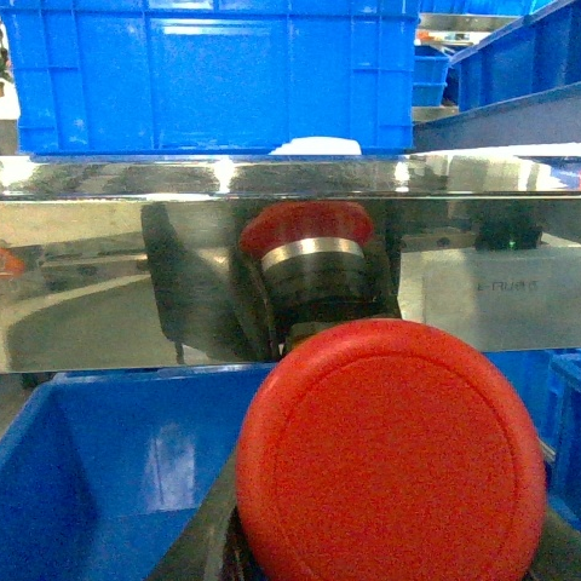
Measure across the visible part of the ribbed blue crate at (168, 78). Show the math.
True size ≈ 39.9 cm
Edge pixels: (15, 78), (413, 78)
Size in the image = 413 - 15 = 398 px
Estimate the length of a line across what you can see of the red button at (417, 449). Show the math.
True size ≈ 4.0 cm
Edge pixels: (237, 449), (541, 449)
Size in the image = 541 - 237 = 304 px
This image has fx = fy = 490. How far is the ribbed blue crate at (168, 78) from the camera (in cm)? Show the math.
Distance = focal length * true size / size in the image = 490 * 39.9 / 398 = 49.1 cm
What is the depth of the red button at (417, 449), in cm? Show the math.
Distance = focal length * true size / size in the image = 490 * 4.0 / 304 = 6.4 cm
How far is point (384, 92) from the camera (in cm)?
51.7
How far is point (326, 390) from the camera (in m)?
0.062
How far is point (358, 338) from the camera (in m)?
0.063
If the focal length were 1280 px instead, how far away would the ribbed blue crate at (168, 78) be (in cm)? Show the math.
Distance = focal length * true size / size in the image = 1280 * 39.9 / 398 = 128.3 cm
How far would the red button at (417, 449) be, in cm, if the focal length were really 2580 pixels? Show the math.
Distance = focal length * true size / size in the image = 2580 * 4.0 / 304 = 33.9 cm
